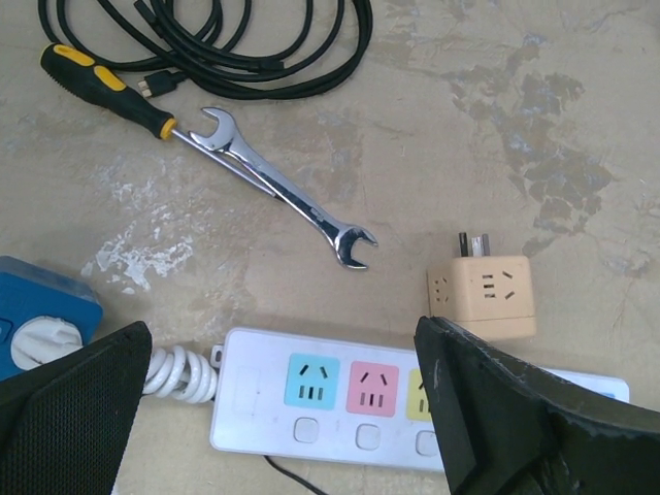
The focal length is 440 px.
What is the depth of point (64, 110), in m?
0.327
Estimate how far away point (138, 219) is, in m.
0.324
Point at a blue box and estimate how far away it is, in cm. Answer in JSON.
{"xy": [26, 293], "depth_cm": 23.4}
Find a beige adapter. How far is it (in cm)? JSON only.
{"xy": [482, 296], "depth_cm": 29.1}
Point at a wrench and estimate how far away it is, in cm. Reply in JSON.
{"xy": [226, 143], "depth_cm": 33.4}
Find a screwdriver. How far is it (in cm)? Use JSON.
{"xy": [84, 77], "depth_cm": 30.7}
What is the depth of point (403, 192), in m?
0.355
